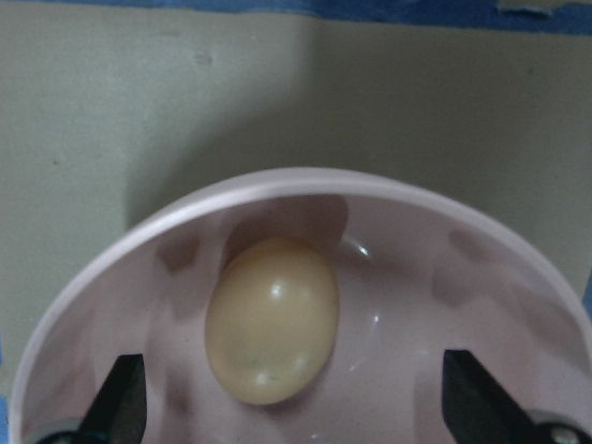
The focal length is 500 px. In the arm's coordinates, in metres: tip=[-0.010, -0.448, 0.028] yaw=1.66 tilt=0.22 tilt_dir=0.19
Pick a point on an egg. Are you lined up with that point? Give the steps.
Egg: at (272, 321)
Where the gripper would land: (290, 365)
Offset right in the image ≈ -0.006 m
Offset up in the image ≈ 0.016 m
Image right, in the arm's axes = (cos(yaw), sin(yaw)) = (cos(1.66), sin(1.66)) = (-0.089, 0.996)
Image up, in the arm's axes = (-sin(yaw), cos(yaw)) = (-0.996, -0.089)
Move = offset right × image right + offset up × image up = -0.006 × (-0.089, 0.996) + 0.016 × (-0.996, -0.089) = (-0.015, -0.007) m
New position = tip + move = (-0.010, -0.448) + (-0.015, -0.007) = (-0.025, -0.455) m
Distance to move = √((-0.015)² + (-0.007)²) = 0.017 m
Lined up (within 0.02 m)? 0.017 < 0.02, so yes
